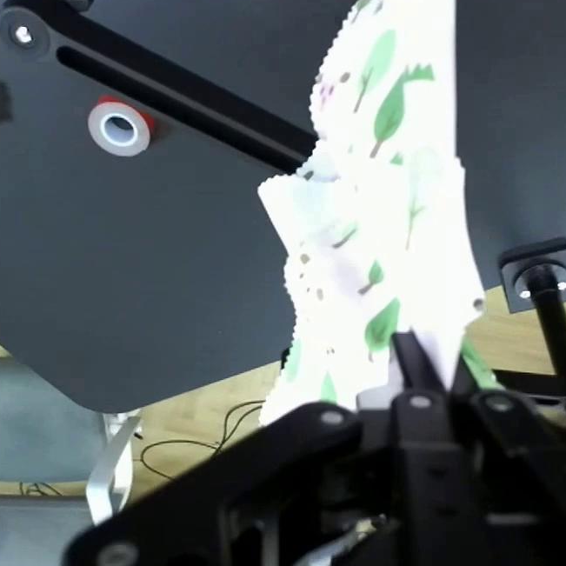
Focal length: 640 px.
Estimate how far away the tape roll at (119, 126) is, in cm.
52.4
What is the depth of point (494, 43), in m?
0.51
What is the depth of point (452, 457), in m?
0.10
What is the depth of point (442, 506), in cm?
9.0
